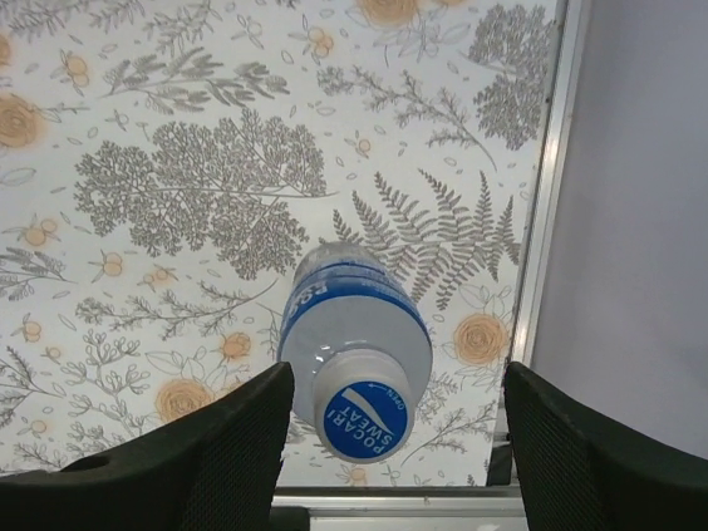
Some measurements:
The straight-line distance between the gripper tips and the Pocari Sweat bottle @ (355, 344) is 2.4 cm.
